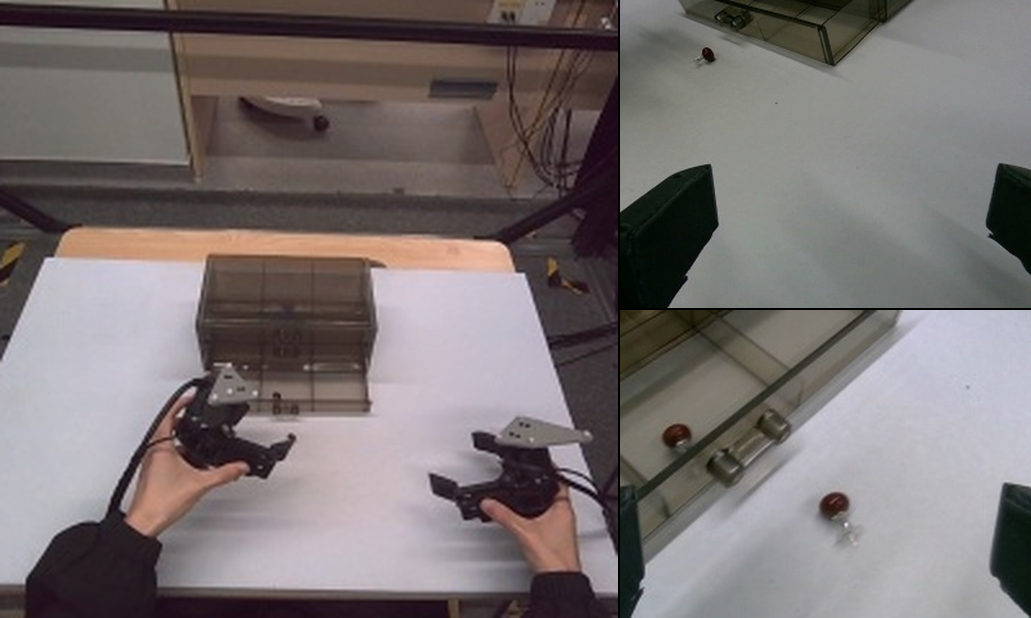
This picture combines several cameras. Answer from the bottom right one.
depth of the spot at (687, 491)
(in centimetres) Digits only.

14.3

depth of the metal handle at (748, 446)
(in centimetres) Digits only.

14.9

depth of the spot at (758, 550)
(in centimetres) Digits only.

14.8

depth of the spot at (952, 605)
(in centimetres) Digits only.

15.1

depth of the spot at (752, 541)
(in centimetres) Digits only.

14.9

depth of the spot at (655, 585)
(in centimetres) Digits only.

13.4

